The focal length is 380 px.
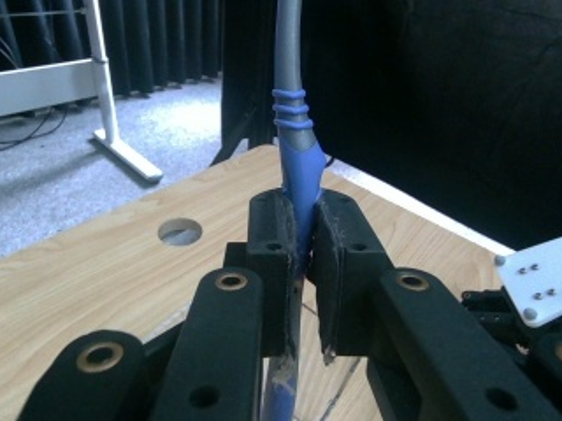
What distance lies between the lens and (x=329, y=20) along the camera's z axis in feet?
4.311

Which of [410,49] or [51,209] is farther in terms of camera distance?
[51,209]

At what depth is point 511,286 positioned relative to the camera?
0.243 metres

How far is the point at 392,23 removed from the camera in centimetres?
117.3

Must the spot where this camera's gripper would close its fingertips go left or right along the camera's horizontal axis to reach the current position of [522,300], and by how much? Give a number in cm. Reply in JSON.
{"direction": "right", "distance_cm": 14.0}

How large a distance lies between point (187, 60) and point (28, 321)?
2341 millimetres

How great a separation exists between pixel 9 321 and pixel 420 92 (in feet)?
3.942

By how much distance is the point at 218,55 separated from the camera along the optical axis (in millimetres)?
2527

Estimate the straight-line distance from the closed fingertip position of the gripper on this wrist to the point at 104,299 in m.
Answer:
0.294

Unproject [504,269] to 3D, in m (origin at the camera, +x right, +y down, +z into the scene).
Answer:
(0.146, 0.038, 0.254)

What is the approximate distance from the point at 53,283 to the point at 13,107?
1331mm

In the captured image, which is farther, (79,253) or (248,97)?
(248,97)

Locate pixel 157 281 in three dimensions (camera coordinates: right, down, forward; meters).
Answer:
(-0.121, 0.069, 0.366)

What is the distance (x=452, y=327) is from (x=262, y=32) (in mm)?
1311

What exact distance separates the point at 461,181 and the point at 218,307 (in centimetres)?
129.5

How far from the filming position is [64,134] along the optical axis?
1747 mm

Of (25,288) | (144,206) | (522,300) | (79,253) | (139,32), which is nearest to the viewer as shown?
(522,300)

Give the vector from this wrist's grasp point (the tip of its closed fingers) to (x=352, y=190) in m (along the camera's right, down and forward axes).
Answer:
(0.095, -0.031, 0.433)

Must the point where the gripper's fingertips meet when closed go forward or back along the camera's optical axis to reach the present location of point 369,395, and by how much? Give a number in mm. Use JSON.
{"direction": "forward", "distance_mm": 190}

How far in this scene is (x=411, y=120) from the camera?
1.251 meters

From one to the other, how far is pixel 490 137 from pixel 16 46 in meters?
1.868

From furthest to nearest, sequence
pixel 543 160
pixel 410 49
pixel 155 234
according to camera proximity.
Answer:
pixel 410 49, pixel 543 160, pixel 155 234

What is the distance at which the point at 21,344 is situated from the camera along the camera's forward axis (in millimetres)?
295

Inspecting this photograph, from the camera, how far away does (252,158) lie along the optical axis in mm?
579

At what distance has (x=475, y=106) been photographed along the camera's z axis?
3.648 ft

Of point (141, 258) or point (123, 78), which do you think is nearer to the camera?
point (141, 258)

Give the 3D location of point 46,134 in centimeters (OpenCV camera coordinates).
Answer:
(-110.0, -35.9, 172.8)
